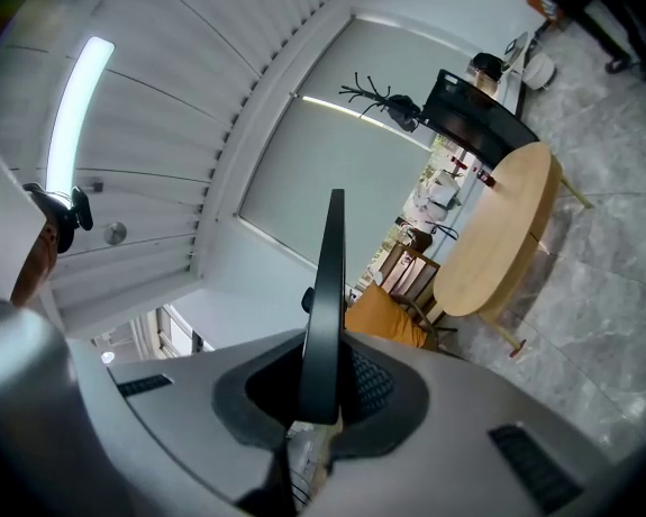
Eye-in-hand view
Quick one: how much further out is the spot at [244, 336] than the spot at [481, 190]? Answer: 3.9 ft
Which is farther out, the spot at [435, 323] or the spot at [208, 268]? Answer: the spot at [208, 268]
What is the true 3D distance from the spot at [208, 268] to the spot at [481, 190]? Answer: 11.5 ft
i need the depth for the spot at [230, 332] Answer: 8.0 ft
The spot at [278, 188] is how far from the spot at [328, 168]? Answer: 2.2 ft
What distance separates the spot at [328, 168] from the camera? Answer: 5.7 ft
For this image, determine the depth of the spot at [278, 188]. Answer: 6.4 ft
